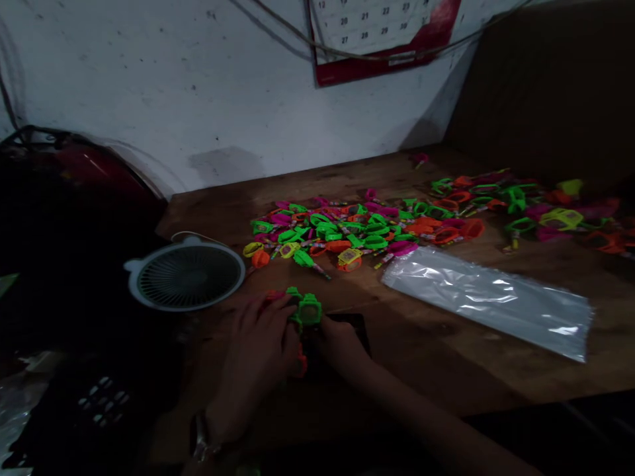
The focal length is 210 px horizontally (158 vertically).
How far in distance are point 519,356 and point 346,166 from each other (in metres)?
0.816

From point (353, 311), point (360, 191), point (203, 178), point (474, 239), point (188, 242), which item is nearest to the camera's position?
point (188, 242)

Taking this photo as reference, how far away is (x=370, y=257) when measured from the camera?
0.478 meters

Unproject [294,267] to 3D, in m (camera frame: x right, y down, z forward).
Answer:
(-0.054, 0.090, 0.485)

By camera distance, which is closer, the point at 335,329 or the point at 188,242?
the point at 335,329

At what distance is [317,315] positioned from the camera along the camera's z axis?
0.308 metres

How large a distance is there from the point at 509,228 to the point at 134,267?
739 millimetres

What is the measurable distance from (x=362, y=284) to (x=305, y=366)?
21.9 centimetres

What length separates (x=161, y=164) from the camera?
2.350 ft

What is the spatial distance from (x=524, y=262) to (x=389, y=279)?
262 millimetres

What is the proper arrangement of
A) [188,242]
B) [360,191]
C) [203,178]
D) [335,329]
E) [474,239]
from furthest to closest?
[203,178], [360,191], [474,239], [188,242], [335,329]

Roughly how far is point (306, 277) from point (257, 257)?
12.7cm

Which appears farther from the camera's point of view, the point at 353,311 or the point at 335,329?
the point at 353,311

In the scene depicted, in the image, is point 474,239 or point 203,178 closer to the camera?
point 474,239

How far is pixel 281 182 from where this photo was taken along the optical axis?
81.2cm

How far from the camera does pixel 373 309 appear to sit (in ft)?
1.272

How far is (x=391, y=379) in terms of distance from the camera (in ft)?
0.875

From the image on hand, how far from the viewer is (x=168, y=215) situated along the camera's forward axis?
28.75 inches

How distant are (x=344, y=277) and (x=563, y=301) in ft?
1.172

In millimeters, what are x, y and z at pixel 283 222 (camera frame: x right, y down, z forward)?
(-95, -57, 572)

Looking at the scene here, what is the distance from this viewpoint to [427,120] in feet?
2.558

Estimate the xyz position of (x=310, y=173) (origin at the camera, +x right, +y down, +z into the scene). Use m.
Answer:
(-0.030, -0.339, 0.838)

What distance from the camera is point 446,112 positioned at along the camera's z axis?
0.772 meters
